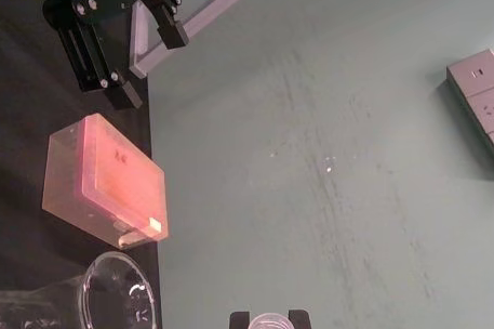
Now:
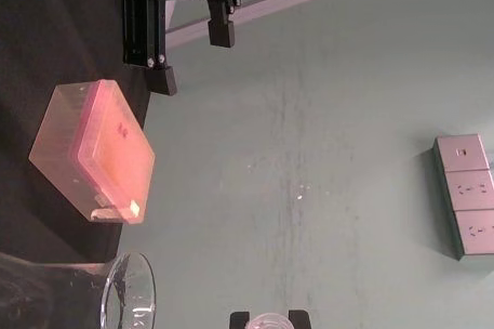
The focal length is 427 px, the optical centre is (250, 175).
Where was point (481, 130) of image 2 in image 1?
[491, 44]
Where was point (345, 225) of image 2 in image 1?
[381, 182]
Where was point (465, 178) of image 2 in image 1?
[489, 97]
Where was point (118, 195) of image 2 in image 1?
[134, 217]
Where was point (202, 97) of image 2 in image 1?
[208, 105]
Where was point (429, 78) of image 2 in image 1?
[423, 11]
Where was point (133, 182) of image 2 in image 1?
[147, 201]
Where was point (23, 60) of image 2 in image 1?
[9, 121]
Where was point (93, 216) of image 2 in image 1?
[122, 244]
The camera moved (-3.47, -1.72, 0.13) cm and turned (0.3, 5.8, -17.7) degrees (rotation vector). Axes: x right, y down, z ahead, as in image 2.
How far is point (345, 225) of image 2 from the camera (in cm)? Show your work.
Same point in image 1: (381, 182)
Lens distortion: small
Without the rotation = (381, 182) rotated by (-0.3, -5.8, 17.7) degrees = (327, 216)
Parallax in x = 327 - 345 = -18 px
Pixels from centre = 327 - 250 = 77 px
Depth = (focal length * move right - pixels from centre * move ahead) / parallax = (427 * (-3.47) - 77 * 0.13) / (-18) = (-1481.69 - 10.01) / (-18) = -1491.7 / (-18) = 82.9 cm
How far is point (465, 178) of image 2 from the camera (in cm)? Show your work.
Same point in image 1: (489, 97)
Lens distortion: small
Without the rotation = (489, 97) rotated by (-0.3, -5.8, 17.7) degrees = (447, 169)
Parallax in x = 447 - 465 = -18 px
Pixels from centre = 447 - 250 = 197 px
Depth = (focal length * move right - pixels from centre * move ahead) / parallax = (427 * (-3.47) - 197 * 0.13) / (-18) = (-1481.69 - 25.61) / (-18) = -1507.3 / (-18) = 83.7 cm
